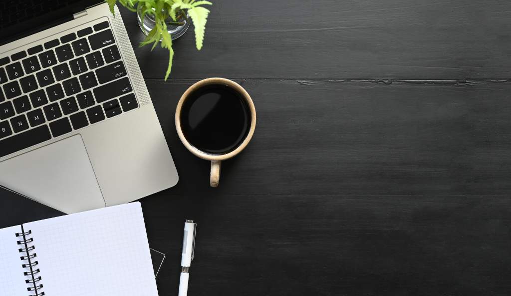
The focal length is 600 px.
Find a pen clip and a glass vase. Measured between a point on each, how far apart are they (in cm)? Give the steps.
Pen clip: at (193, 240), depth ~ 67.3 cm
Glass vase: at (168, 22), depth ~ 64.0 cm
Difference across the image ~ 23.7 cm
Depth difference = 67.3 - 64.0 = 3.3 cm
Straight-line distance = sqrt(difference across the image**2 + depth difference**2) = sqrt(23.7**2 + 3.3**2) = 23.9 cm
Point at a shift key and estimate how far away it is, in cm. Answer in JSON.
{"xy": [112, 89], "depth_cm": 64.7}
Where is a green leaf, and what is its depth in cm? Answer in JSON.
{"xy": [198, 23], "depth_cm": 53.9}
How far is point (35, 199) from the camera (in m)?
0.652
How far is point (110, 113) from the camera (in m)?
0.647
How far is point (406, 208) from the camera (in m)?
0.683
